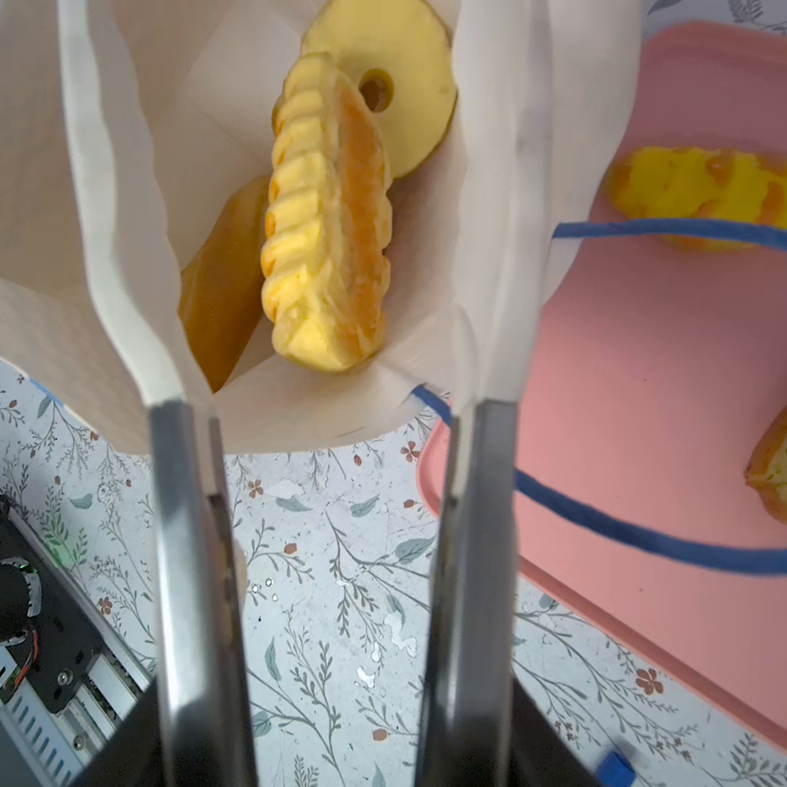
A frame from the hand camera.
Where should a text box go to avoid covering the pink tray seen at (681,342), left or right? left
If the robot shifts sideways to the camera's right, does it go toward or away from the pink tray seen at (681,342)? toward
